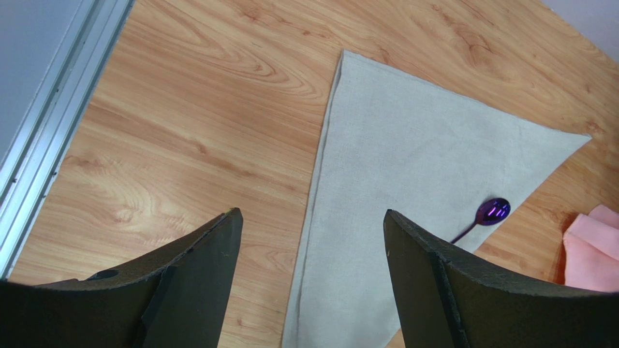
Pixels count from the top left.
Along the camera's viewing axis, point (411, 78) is 43.7 centimeters out.
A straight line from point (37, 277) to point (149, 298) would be 32.1 centimeters long.
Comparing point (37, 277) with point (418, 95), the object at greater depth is point (418, 95).
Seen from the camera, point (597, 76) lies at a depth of 59.1 centimeters.
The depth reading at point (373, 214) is 41.2 centimeters.
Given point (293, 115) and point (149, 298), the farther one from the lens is point (293, 115).
